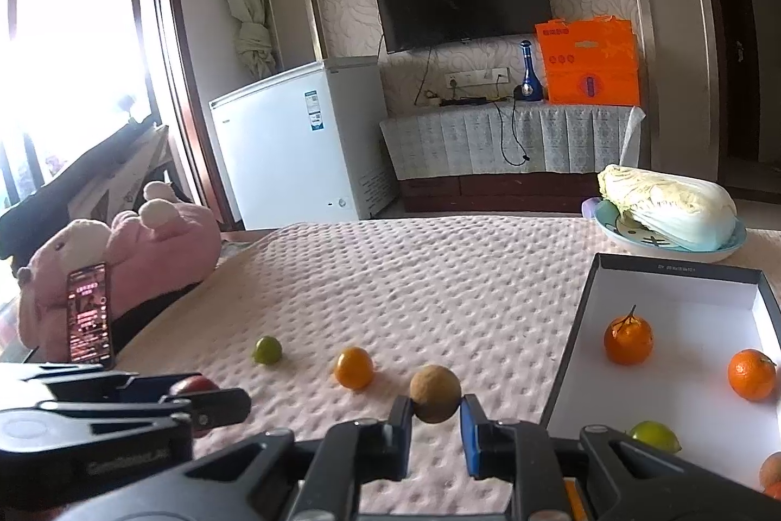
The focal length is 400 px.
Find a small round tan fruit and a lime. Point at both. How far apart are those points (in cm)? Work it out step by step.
Small round tan fruit: pixel (433, 389), depth ≈ 14.1 cm
Lime: pixel (651, 428), depth ≈ 20.4 cm
Gap across the image ≈ 13.4 cm
Depth gap = 20.4 - 14.1 = 6.3 cm
Total distance = √(gap across the image² + depth gap²) = √(13.4² + 6.3²) = 14.8 cm
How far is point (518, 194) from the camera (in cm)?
180.6
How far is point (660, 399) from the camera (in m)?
0.251
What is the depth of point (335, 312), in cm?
43.6
